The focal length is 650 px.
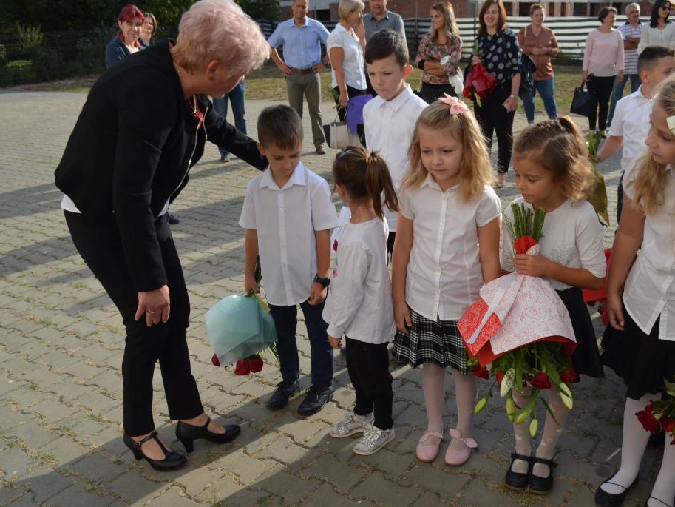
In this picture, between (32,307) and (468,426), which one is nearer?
(468,426)

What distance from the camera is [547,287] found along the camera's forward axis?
246 cm

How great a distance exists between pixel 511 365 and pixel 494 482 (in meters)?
0.69

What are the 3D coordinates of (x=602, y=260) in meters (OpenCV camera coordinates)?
(1.04, 0.03, 2.54)

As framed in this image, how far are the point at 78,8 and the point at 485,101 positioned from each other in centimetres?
2543

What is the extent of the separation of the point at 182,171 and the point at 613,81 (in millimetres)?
8514

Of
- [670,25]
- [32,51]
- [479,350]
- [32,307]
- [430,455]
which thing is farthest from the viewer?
[32,51]

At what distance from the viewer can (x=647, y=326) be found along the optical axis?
2.43m

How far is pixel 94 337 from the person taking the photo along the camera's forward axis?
450cm

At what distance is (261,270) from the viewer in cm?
344

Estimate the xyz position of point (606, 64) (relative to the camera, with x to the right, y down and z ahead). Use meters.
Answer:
(3.88, -2.73, 9.34)

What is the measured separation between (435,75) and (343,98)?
4.34ft

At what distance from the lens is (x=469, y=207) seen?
2.67 m

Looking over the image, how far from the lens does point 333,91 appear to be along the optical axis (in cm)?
824

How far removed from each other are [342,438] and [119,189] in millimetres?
1617

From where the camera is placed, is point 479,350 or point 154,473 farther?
point 154,473

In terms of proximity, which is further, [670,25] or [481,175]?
[670,25]

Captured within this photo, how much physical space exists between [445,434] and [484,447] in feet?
0.67

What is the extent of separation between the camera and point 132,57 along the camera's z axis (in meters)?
2.59

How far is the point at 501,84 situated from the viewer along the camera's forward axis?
6.99 m

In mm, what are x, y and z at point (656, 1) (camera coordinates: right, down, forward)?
(4506, -3555, 9157)

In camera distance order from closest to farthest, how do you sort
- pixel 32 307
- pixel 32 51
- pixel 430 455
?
pixel 430 455 < pixel 32 307 < pixel 32 51

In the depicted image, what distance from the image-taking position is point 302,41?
906 centimetres
